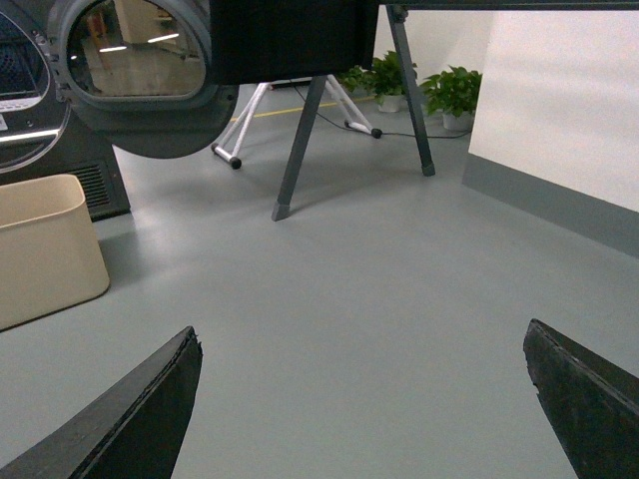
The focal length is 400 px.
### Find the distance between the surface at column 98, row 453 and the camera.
~6.2cm

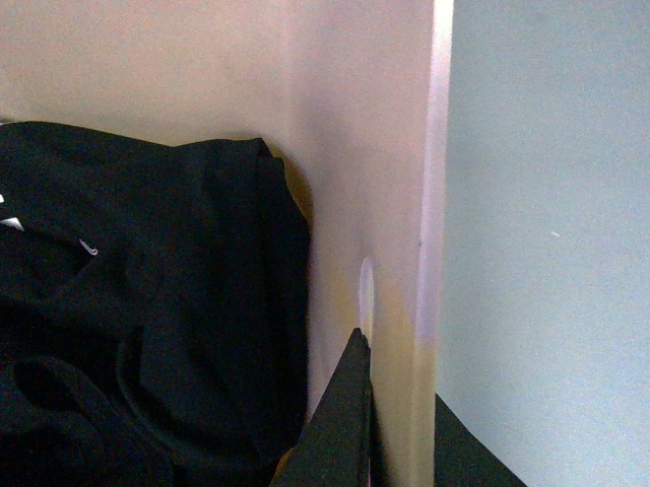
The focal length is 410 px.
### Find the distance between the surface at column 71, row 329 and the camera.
~20.8cm

